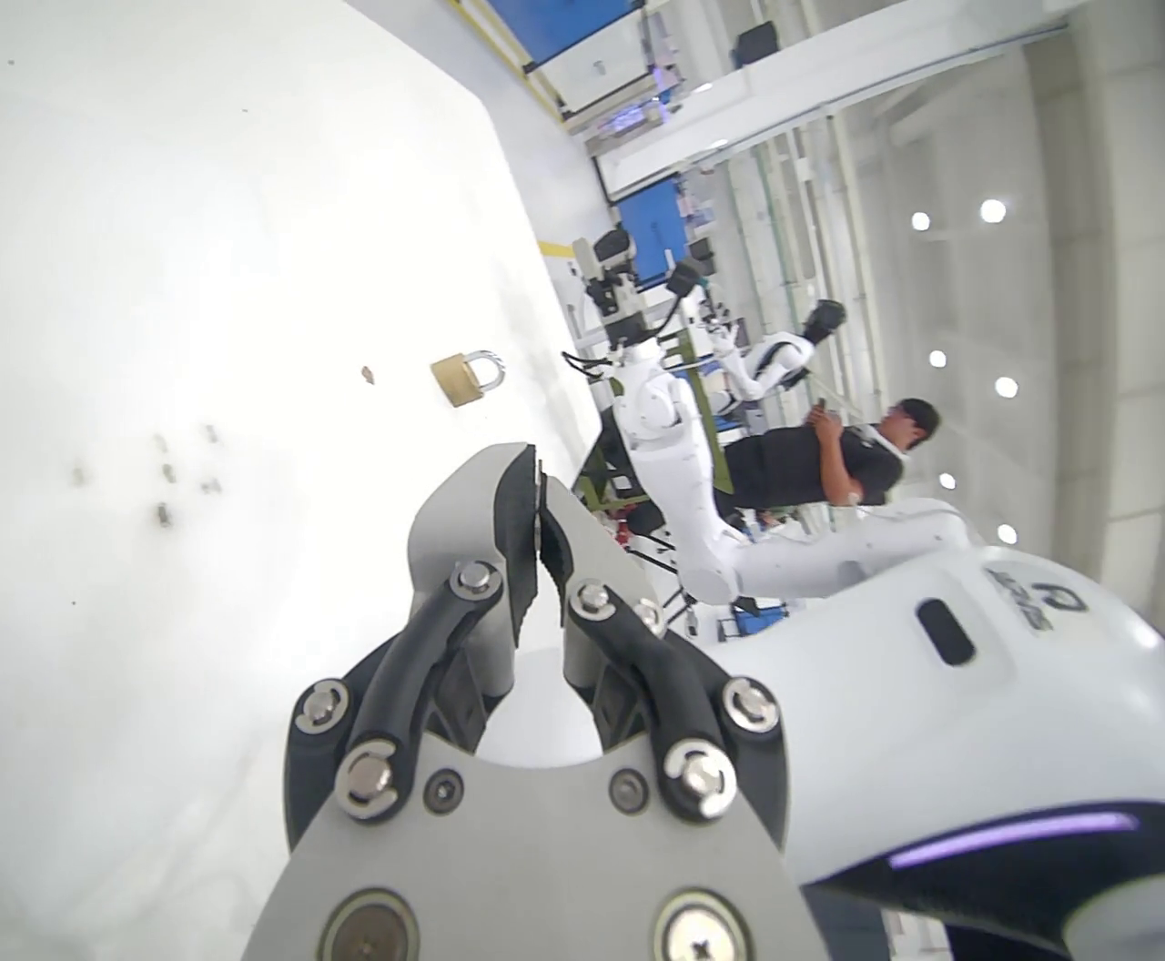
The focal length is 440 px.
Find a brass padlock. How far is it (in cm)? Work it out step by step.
Position in the image: (455, 375)
Edges: (462, 354), (480, 399)
Size in the image = sqrt((480 - 462)^2 + (399 - 354)^2) = 48 px
True size: about 4.2 cm
Distance = focal length * true size / size in the image = 440 * 4.2 / 48 = 38.5 cm
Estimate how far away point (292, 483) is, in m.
0.243
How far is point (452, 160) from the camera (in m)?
0.532
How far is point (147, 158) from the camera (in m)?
0.201
